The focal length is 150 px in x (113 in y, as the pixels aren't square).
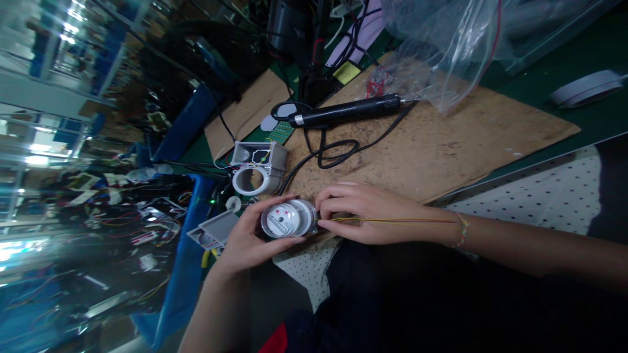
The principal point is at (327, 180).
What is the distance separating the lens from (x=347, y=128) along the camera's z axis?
11.31 inches

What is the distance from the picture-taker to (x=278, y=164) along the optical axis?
32.0 cm

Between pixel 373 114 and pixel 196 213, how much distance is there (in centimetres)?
54.4

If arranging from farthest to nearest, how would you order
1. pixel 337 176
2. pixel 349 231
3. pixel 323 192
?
pixel 337 176 > pixel 323 192 > pixel 349 231

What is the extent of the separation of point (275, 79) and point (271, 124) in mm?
188

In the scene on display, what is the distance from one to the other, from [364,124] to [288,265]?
632 mm

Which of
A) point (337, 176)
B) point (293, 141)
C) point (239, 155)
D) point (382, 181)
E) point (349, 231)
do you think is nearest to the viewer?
point (349, 231)

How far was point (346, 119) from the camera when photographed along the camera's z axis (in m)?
0.266

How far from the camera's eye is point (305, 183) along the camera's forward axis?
313 millimetres

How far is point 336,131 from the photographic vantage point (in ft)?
0.972

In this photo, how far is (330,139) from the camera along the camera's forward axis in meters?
0.301

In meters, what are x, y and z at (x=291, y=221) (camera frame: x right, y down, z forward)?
(-0.051, 0.077, 0.213)

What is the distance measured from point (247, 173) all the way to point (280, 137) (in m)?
0.140

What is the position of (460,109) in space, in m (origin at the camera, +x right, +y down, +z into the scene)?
(0.182, -0.127, 0.209)

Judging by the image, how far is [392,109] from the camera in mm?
234

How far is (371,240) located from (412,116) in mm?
245

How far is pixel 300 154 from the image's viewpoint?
333 millimetres

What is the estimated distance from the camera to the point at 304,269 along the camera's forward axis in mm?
493

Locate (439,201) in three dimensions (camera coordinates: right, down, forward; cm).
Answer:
(25.2, 6.5, 34.2)

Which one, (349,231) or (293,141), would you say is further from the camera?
(293,141)

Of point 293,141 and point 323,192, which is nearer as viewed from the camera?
point 323,192

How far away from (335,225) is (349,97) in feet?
1.020
